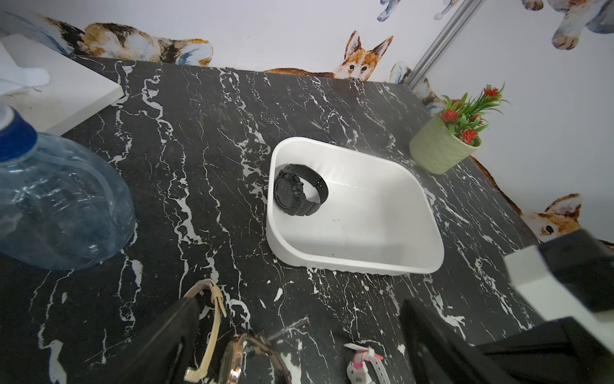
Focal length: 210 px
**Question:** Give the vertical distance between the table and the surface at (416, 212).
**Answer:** 44 mm

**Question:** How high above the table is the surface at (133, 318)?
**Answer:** 0 mm

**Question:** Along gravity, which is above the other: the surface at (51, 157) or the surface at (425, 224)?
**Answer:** the surface at (51, 157)

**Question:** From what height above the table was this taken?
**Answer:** 264 mm

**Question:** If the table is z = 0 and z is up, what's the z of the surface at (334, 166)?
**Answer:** 35 mm

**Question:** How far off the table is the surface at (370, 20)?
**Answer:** 122 mm

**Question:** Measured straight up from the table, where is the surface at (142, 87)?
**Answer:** 0 mm

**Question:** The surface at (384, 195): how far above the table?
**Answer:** 20 mm

